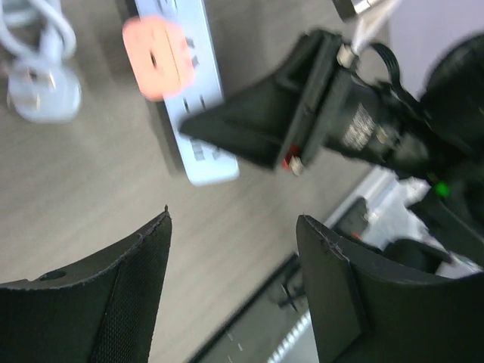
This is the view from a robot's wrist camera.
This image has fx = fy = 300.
1. Scrolling through this picture from its lower end, which of the light-blue power strip or the orange socket do you come across first?
The light-blue power strip.
2. If the photo were read like a map with north at the top, which of the light-blue power strip or the orange socket would be further south?
The light-blue power strip.
3. If the camera faces along -z, as in OpenGL, which would have the smaller z coordinate, the light-blue power strip or the orange socket?
The light-blue power strip.
4. With the gripper at the image centre, which of its sides is less likely to bump the orange socket, right or left?
Right.
5. To tow the orange socket toward the nearer side edge of the picture, do you pull it right?
No.
